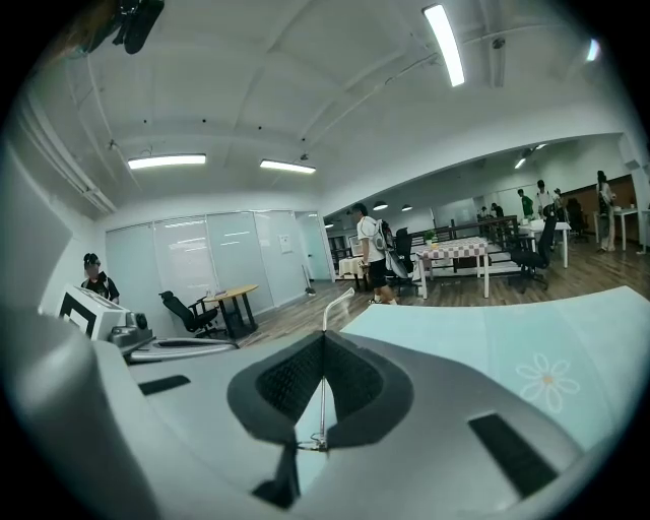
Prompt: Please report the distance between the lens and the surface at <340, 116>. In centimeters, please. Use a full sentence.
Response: From the lens, the surface at <340, 116> is about 173.0 centimeters away.

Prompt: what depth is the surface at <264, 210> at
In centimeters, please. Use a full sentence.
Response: The camera sees the surface at <264, 210> at a depth of 346.3 centimeters.

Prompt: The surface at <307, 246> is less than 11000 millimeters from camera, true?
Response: Yes

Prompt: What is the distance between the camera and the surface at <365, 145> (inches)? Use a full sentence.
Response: From the viewpoint of this photo, the surface at <365, 145> is 122.9 inches away.

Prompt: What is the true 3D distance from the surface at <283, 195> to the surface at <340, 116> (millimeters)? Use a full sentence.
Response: From the surface at <283, 195> to the surface at <340, 116> it is 2516 millimeters.

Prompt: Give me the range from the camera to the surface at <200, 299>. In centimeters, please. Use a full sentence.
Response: The surface at <200, 299> appears at a camera distance of 224.8 centimeters.

